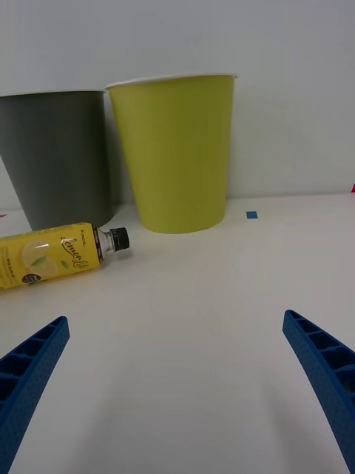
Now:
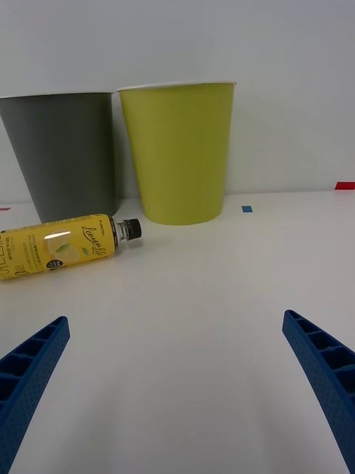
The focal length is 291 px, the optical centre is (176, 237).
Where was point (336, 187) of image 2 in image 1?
[352, 190]
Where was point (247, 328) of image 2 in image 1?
[239, 362]
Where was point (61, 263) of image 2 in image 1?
[39, 277]
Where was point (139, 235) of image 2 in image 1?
[127, 246]
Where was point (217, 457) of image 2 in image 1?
out of view
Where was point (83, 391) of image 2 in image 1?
[31, 444]
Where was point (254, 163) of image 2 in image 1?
[261, 164]
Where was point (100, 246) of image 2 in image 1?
[81, 259]
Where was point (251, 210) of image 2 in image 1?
[256, 216]
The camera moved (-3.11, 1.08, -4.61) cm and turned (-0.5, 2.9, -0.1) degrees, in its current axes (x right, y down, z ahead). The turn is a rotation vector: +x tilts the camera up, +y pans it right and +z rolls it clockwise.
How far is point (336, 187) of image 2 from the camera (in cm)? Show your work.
Same point in image 1: (352, 190)
Lens distortion: small
With the camera's turn undone = (352, 190) rotated by (0.5, -2.9, 0.1) degrees = (333, 189)
Disparity in x = 333 - 336 = -3 px, too small to triangulate
Depth ≈ 68.2 cm
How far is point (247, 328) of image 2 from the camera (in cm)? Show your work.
Same point in image 1: (239, 362)
Lens distortion: small
With the camera's turn undone = (239, 362) rotated by (0.5, -2.9, 0.1) degrees = (223, 358)
Disparity in y = 358 - 328 = 30 px
Pixels from centre = 358 - 237 = 121 px
Depth = (focal length * move down - pixels from centre * move ahead) / disparity = (291 * 1.08 - 121 * (-4.61)) / 30 = (314.28 - (-557.81)) / 30 = 872.09 / 30 = 29.1 cm
